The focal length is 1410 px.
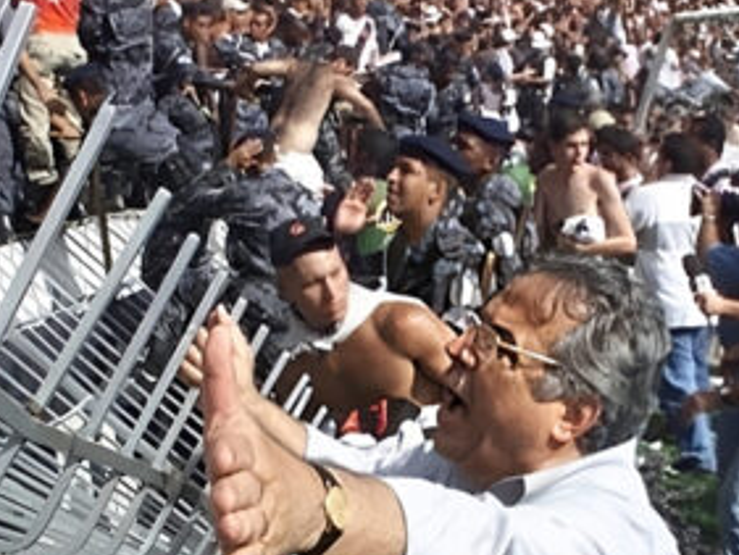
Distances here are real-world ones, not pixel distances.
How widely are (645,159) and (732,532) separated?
413 centimetres

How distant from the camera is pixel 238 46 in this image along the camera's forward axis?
955cm

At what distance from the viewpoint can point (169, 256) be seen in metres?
4.99

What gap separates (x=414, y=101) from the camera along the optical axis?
35.0ft

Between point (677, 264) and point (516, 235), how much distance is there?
931 millimetres

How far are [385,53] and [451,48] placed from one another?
75 centimetres

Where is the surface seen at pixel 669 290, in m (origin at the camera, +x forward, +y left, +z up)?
(7.18, -1.53, -0.07)

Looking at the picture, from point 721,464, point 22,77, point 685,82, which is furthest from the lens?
point 685,82

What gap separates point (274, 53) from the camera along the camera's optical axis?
9867mm

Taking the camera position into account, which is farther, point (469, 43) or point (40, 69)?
point (469, 43)

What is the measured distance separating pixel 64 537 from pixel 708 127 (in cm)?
642

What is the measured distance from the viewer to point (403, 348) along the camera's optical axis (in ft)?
12.2

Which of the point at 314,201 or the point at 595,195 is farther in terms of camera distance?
the point at 595,195

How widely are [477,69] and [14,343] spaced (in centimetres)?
1090

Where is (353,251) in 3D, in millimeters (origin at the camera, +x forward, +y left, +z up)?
(6626, 73, 124)

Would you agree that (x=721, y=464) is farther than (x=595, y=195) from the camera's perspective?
No

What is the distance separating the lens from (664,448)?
7.88 m

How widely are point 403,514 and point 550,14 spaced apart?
1878cm

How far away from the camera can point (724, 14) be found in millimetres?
9809

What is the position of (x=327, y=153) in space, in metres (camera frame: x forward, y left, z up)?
(8.90, 0.26, 0.78)

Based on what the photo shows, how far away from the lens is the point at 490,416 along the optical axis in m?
1.95

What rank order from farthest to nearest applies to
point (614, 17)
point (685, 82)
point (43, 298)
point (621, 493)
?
1. point (614, 17)
2. point (685, 82)
3. point (43, 298)
4. point (621, 493)

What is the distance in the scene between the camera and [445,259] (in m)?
6.41
